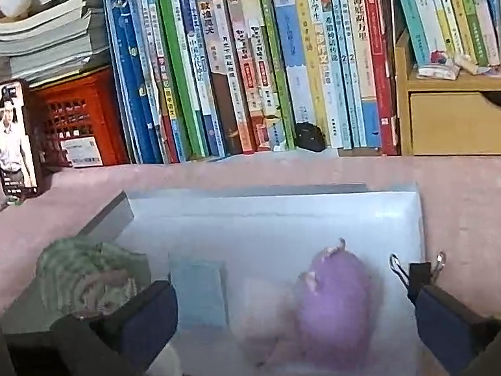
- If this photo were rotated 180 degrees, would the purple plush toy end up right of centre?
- No.
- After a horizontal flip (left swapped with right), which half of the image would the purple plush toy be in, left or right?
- Left.
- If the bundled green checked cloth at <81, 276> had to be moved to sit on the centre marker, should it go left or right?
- Right.
